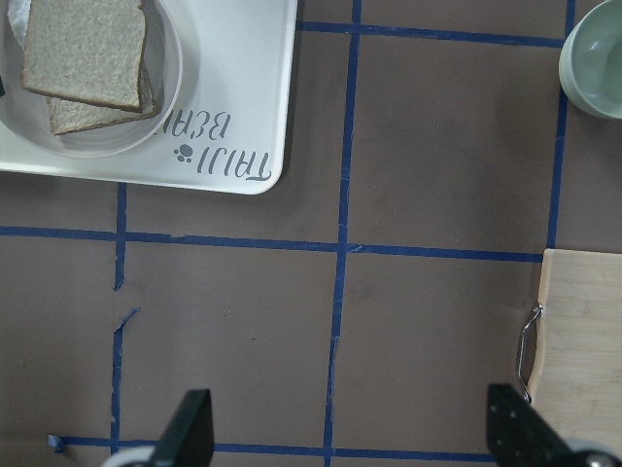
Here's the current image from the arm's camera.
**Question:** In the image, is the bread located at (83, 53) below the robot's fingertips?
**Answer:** No.

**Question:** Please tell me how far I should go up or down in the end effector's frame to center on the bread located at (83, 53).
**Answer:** You'd move 7.9 in up.

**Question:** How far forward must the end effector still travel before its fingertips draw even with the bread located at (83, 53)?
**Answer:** 11.9 in in the pointing direction.

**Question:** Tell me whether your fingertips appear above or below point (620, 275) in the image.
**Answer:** The fingertips appear below point (620, 275) in the image.

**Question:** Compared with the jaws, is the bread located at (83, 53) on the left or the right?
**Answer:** Should be left.

